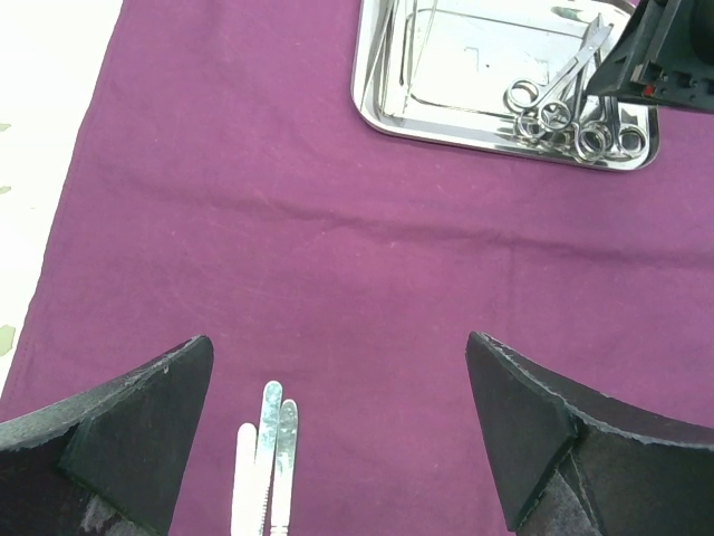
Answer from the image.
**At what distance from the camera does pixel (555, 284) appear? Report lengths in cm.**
30.5 centimeters

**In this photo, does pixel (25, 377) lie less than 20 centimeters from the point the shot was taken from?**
no

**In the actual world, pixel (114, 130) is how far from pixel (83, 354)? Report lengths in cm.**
15.2 centimeters

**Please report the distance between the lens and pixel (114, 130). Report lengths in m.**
0.296 meters

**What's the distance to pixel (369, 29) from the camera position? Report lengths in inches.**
13.4 inches

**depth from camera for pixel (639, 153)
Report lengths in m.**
0.338 meters

